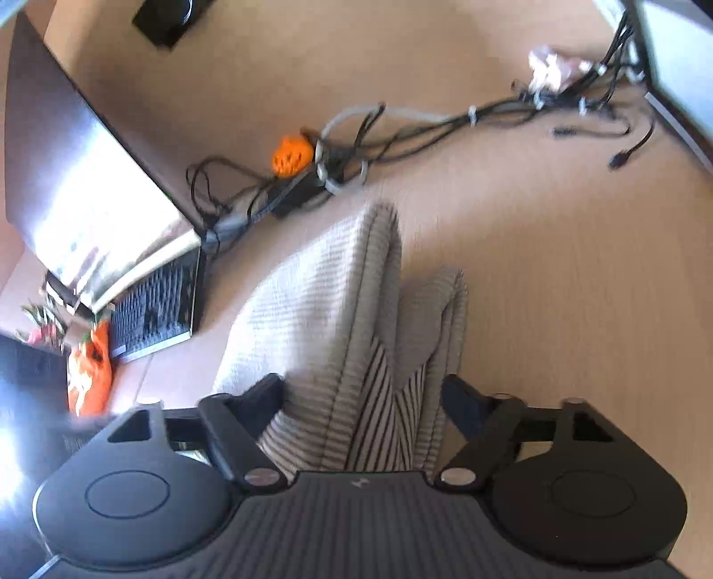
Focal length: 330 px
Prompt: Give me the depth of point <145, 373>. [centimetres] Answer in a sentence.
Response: The depth of point <145, 373> is 46.5 cm.

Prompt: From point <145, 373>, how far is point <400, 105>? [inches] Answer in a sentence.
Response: The segment joining point <145, 373> and point <400, 105> has a length of 21.9 in.

